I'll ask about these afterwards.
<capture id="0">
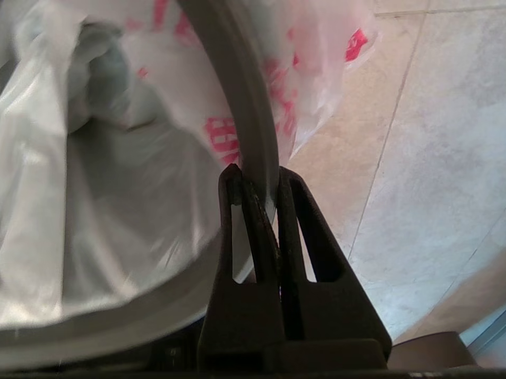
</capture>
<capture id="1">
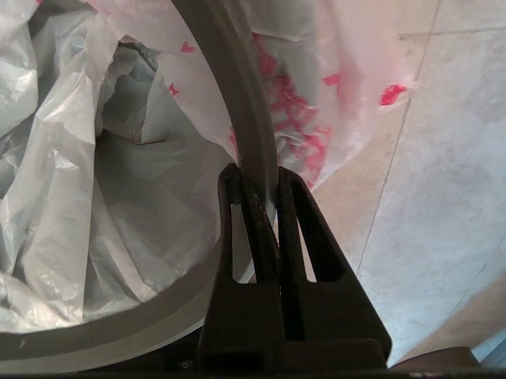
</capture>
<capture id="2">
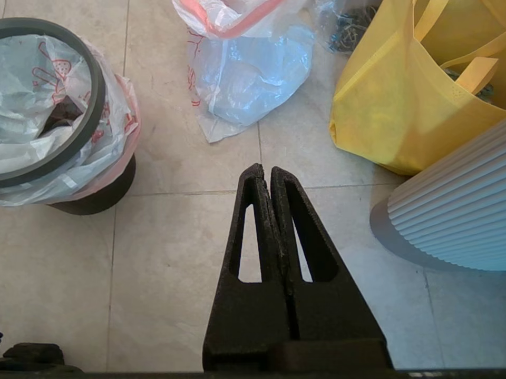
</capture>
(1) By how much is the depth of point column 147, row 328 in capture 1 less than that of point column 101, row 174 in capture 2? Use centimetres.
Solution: 31
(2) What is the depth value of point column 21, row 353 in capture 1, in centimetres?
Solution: 17
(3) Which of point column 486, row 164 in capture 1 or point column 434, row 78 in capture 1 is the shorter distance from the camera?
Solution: point column 434, row 78 in capture 1
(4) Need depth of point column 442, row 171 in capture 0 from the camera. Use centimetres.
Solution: 56
